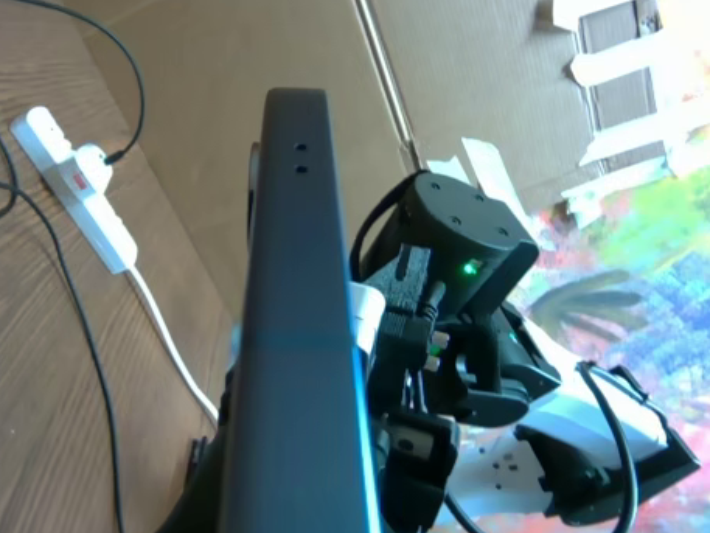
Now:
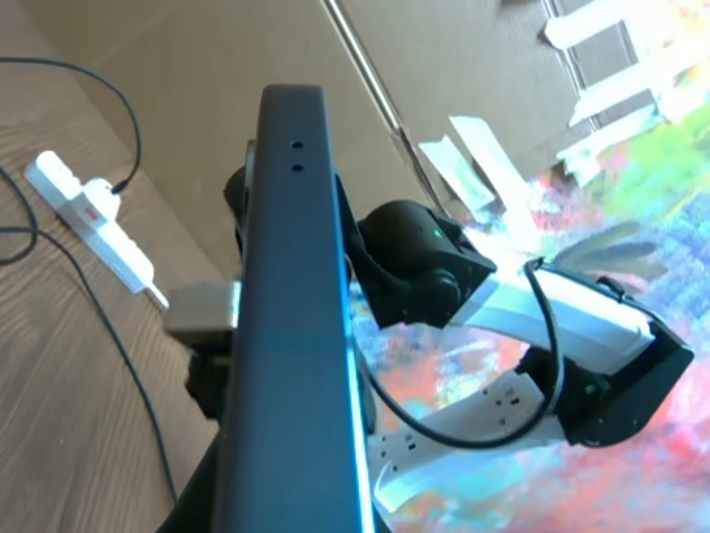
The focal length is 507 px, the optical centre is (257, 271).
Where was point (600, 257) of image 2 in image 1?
[586, 301]
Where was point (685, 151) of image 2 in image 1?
[686, 208]
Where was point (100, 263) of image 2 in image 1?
[80, 237]
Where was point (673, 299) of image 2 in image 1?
[649, 352]
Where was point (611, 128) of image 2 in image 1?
[619, 174]
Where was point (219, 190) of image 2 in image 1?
[216, 178]
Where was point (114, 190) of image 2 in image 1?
[107, 160]
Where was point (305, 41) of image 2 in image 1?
[328, 35]
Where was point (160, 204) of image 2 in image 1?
[152, 182]
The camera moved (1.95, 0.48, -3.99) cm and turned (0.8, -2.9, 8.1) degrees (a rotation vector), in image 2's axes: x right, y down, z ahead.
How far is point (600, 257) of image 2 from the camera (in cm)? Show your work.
Match in image 1: (586, 301)
Lens distortion: small
Without the rotation = (586, 301) rotated by (-0.8, 2.9, -8.1) degrees = (625, 259)
Disparity in x = 625 - 600 = 25 px
Pixels from centre = 625 - 257 = 368 px
Depth = (focal length * move right - pixels from centre * move ahead) / disparity = (507 * 1.95 - 368 * (-3.99)) / 25 = (988.65 - (-1468.32)) / 25 = 2456.97 / 25 = 98.3 cm
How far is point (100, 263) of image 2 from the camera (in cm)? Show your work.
Match in image 1: (80, 237)
Lens distortion: small
Without the rotation = (80, 237) rotated by (-0.8, 2.9, -8.1) degrees = (106, 268)
Disparity in x = 106 - 100 = 6 px, too small to triangulate
Depth by eye ≈ 62.4 cm
